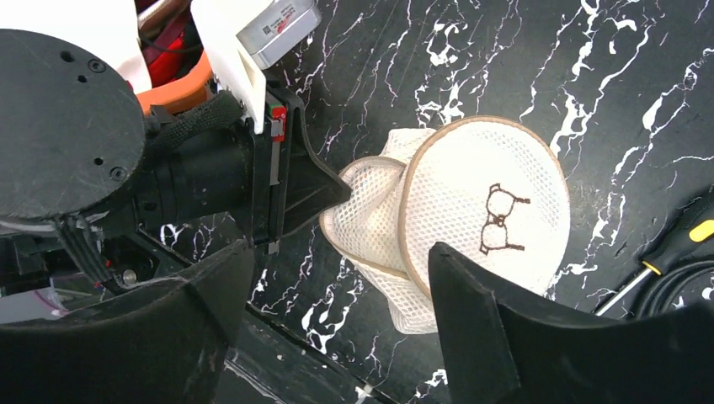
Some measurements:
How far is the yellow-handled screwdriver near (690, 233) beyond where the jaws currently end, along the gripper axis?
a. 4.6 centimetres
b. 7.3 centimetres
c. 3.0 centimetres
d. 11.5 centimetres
b. 7.3 centimetres
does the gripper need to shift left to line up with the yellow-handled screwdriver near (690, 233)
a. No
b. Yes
a. No
